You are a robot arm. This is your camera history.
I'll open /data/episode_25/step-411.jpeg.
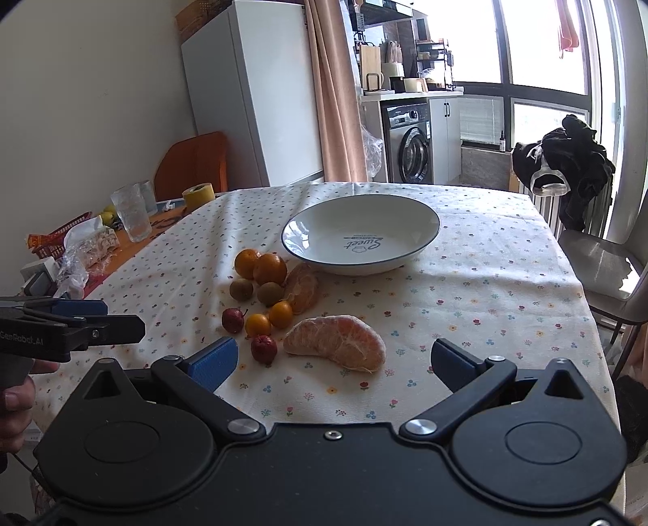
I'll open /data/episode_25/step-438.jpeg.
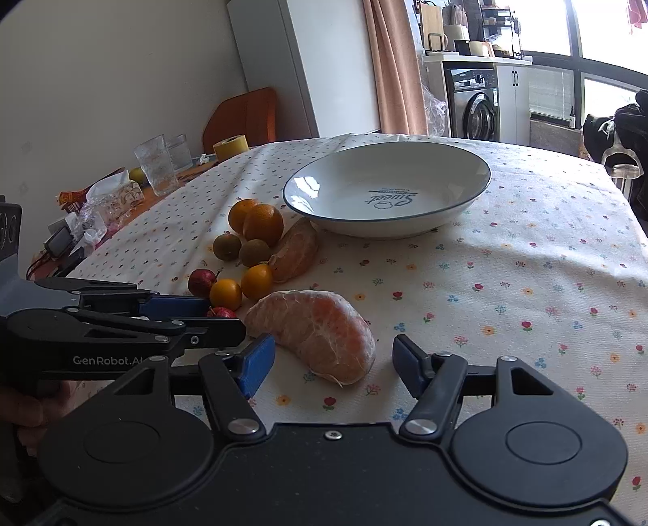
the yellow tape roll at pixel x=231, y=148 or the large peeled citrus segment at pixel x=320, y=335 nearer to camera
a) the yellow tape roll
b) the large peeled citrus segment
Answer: b) the large peeled citrus segment
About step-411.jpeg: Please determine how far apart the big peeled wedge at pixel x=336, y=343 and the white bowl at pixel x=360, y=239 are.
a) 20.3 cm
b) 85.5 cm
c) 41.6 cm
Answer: a) 20.3 cm
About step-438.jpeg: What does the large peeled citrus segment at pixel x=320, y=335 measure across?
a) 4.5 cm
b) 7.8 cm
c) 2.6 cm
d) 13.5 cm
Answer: a) 4.5 cm
